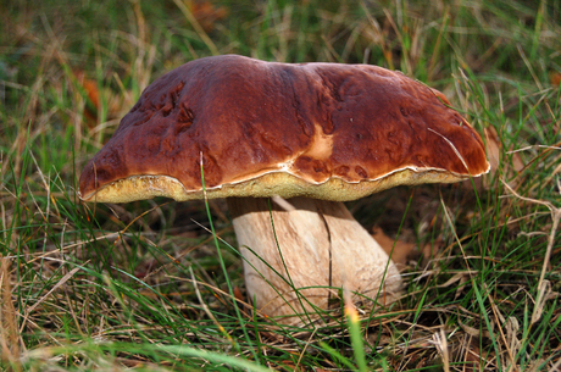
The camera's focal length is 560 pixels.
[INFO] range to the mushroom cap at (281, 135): 22 centimetres
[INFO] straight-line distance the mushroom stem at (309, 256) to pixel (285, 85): 9 centimetres
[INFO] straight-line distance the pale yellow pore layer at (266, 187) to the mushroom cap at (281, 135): 2 centimetres
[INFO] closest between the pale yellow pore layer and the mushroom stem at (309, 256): The pale yellow pore layer
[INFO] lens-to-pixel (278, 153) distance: 21 centimetres
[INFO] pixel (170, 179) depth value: 22 centimetres
